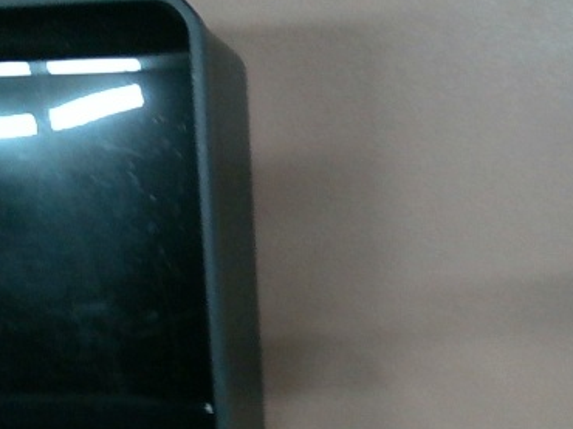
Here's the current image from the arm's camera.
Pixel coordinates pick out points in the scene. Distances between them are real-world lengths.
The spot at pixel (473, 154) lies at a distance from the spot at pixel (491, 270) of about 0.06 meters.
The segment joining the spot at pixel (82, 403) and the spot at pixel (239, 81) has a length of 0.19 meters.
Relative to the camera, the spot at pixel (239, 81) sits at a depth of 0.26 meters.
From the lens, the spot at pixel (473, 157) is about 0.27 meters away.
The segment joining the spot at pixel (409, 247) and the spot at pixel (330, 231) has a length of 0.04 meters.
